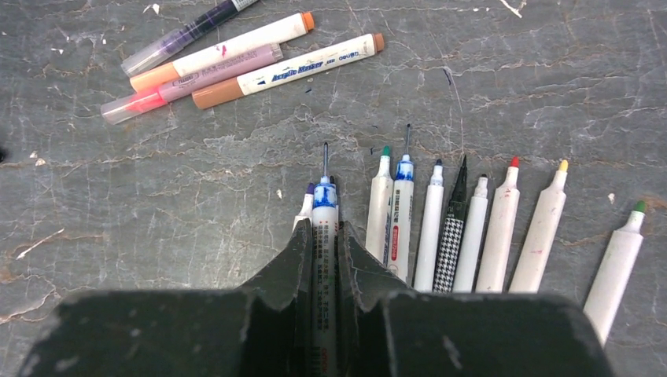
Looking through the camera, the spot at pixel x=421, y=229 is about 195mm away.
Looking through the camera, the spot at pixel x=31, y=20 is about 239mm away.
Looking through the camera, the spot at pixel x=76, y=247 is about 210mm away.
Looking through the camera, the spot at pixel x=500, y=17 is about 212mm away.
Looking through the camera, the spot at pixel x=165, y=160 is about 215mm away.
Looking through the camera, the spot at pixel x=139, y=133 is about 219mm away.
